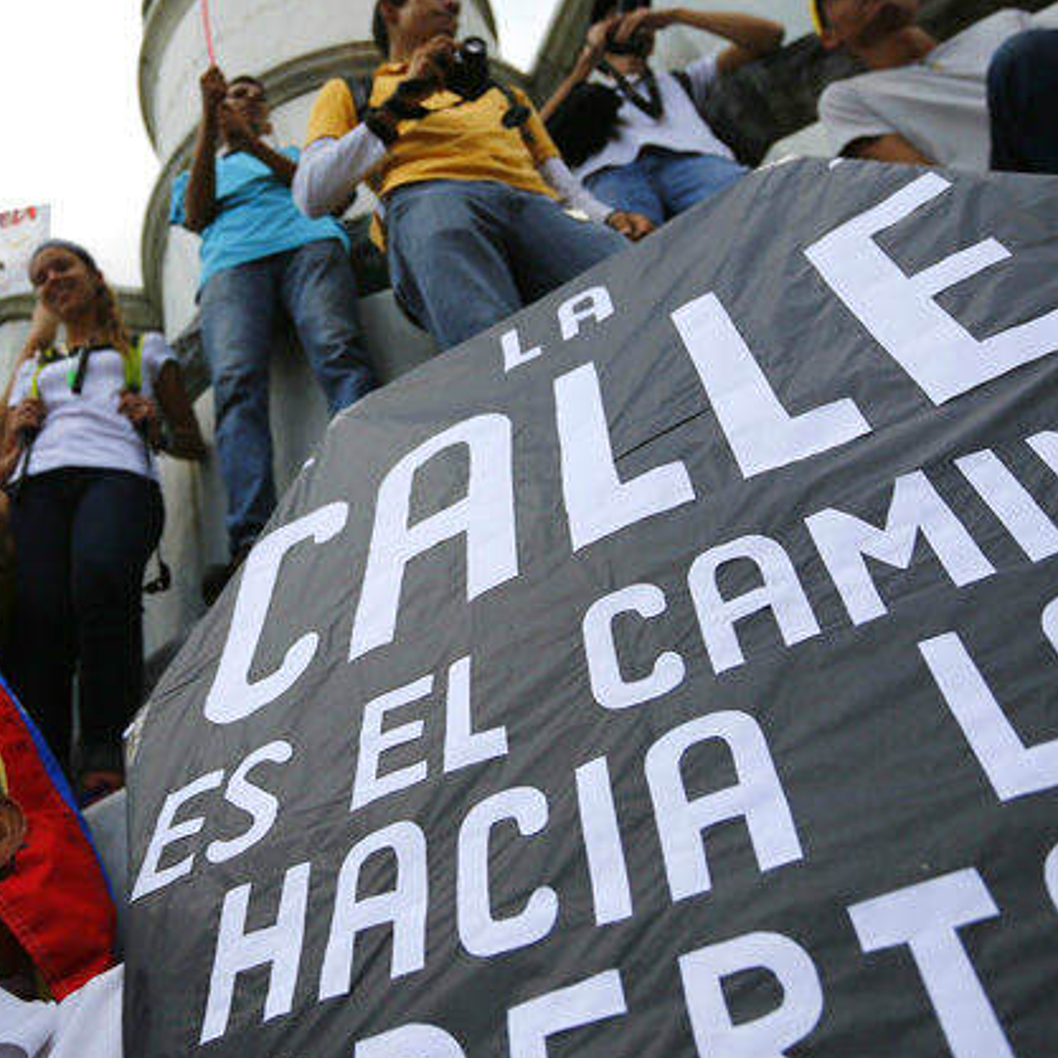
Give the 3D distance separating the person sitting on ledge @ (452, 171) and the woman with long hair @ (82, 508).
That's roughly 139 centimeters.
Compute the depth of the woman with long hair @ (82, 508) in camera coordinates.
Looks like 356 centimeters.
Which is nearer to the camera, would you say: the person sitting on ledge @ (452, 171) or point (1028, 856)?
Point (1028, 856), by the look of it.
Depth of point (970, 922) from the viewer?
The depth is 136 centimeters.
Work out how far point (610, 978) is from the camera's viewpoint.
The depth is 150 centimeters.
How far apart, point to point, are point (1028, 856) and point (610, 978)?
Just about 49 centimeters.
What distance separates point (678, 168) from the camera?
That's 425 centimeters.
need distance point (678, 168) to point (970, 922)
roughly 332 centimeters
